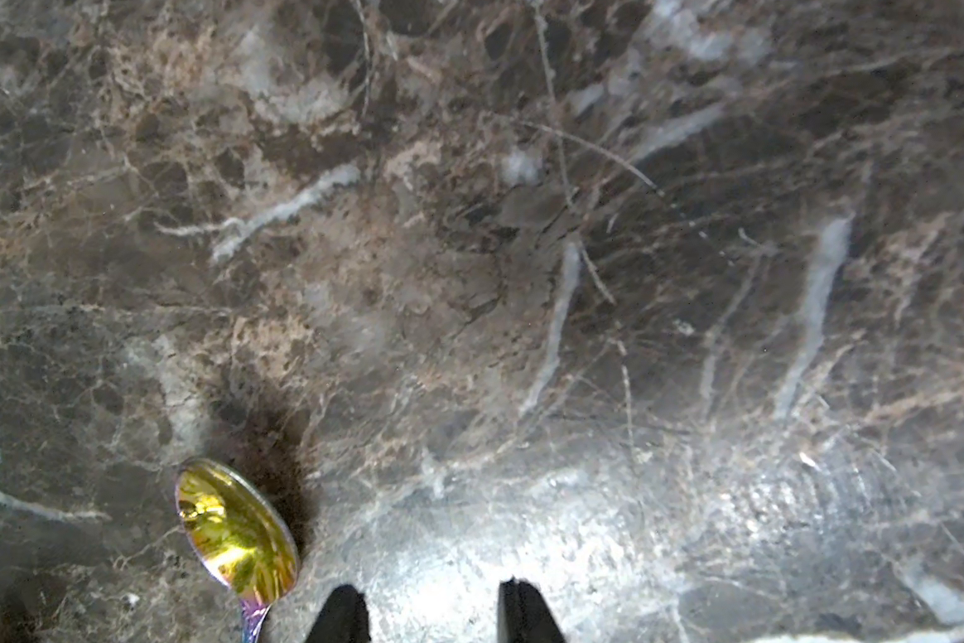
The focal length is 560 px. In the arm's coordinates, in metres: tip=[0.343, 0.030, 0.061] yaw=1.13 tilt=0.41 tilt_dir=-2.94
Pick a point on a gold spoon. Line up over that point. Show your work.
Gold spoon: pixel (243, 543)
Where the gripper would land: (479, 467)
Gap right in the picture ~ -0.063 m
Gap up in the picture ~ -0.022 m
Picture right, in the arm's axes = (cos(yaw), sin(yaw)) = (cos(1.13), sin(1.13)) = (0.427, 0.904)
Picture up, in the arm's axes = (-sin(yaw), cos(yaw)) = (-0.904, 0.427)
Move = gap right * picture right + gap up * picture up = -0.063 * (0.427, 0.904) + (-0.022) * (-0.904, 0.427) = (-0.007, -0.066) m
New position = tip + move = (0.343, 0.030) + (-0.007, -0.066) = (0.336, -0.036) m
Length of the move = sqrt((-0.007)**2 + (-0.066)**2) = 0.066 m
Already lined up (within 0.02 m)? 0.066 >= 0.02, so no
